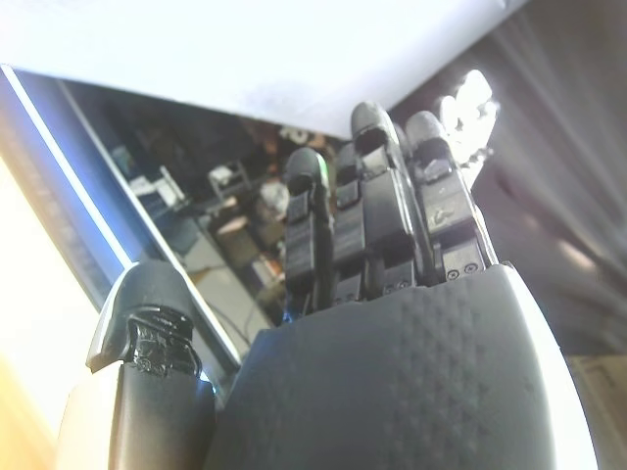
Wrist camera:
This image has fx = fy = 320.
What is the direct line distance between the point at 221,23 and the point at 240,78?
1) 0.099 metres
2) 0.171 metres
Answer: 1)
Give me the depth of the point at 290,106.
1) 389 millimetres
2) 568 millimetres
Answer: 2)
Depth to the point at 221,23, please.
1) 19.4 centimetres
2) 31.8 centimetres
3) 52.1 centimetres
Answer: 2)
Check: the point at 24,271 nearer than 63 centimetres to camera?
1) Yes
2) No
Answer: 1)
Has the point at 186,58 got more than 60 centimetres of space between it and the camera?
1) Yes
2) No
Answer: 2)
